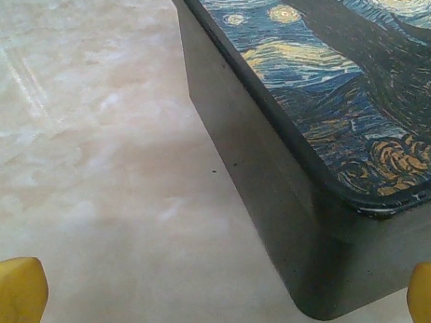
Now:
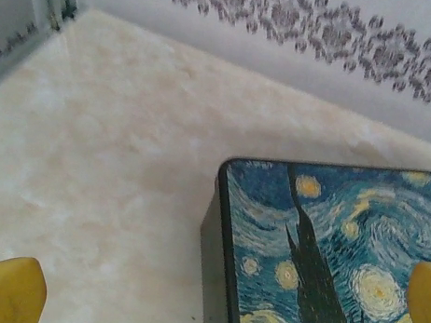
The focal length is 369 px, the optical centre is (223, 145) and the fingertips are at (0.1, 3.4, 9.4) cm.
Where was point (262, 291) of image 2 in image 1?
[259, 31]
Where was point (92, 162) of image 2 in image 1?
[50, 85]
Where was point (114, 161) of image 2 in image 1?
[73, 77]
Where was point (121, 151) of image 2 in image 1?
[79, 67]
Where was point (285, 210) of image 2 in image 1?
out of view
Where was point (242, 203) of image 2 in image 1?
out of view
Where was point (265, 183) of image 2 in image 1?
out of view
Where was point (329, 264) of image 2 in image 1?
out of view
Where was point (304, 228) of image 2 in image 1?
out of view
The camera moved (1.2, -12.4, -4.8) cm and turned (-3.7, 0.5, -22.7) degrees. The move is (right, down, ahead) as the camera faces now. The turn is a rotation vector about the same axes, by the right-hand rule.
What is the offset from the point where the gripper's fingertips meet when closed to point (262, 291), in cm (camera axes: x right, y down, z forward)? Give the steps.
In image 1: (259, 31)
Lens distortion: small
With the camera's turn undone = (259, 31) rotated by (3.7, -0.5, 22.7) degrees = (303, 28)
Parallax in y = 28 − 291 = -263 px
Pixels from centre = 28 − 145 = -117 px
Depth = (focal length × move down − pixels from centre × move ahead) / parallax = (369 × (-12.4) − (-117) × (-4.8)) / (-263) = (-4575.6 − 561.6) / (-263) = -5137.2 / (-263) = 19.5 cm
Right of the camera = (x − centre x) × depth / focal length = (262 − 223) × 19.5 / 369 = 2.1 cm
Down from the camera = (y − centre y) × depth / focal length = (291 − 145) × 19.5 / 369 = 7.7 cm
Offset = (right, down, depth) − fingertips = (2.1, 7.7, 19.5) − (0.1, 3.4, 9.4) = (2.0, 4.3, 10.1) cm
Between the fingers? no
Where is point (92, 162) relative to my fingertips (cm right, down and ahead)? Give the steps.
In image 1: (50, 85)
Lens distortion: small
With the camera's turn undone = (50, 85) rotated by (3.7, -0.5, 22.7) degrees = (85, -4)
Parallax in y = -4 − 162 = -166 px
Pixels from centre = -4 − 145 = -149 px
Depth = (focal length × move down − pixels from centre × move ahead) / parallax = (369 × (-12.4) − (-149) × (-4.8)) / (-166) = (-4575.6 − 715.2) / (-166) = -5290.8 / (-166) = 31.9 cm
Right of the camera = (x − centre x) × depth / focal length = (92 − 223) × 31.9 / 369 = -11.3 cm
Down from the camera = (y − centre y) × depth / focal length = (162 − 145) × 31.9 / 369 = 1.5 cm
Offset = (right, down, depth) − fingertips = (-11.3, 1.5, 31.9) − (0.1, 3.4, 9.4) = (-11.4, -1.9, 22.5) cm
Between the fingers? no
